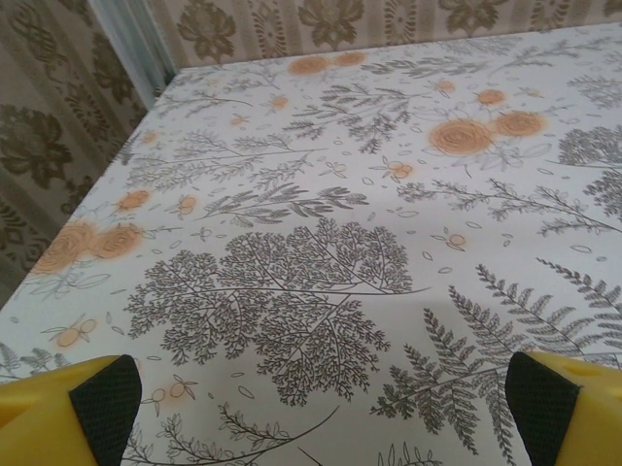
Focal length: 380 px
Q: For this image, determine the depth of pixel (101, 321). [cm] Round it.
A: 21 cm
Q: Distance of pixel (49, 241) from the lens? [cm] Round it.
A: 33 cm
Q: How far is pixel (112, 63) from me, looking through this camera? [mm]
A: 404 mm
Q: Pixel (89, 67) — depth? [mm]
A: 375 mm
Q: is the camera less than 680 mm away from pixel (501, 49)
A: Yes
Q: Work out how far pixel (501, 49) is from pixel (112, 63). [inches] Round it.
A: 15 in
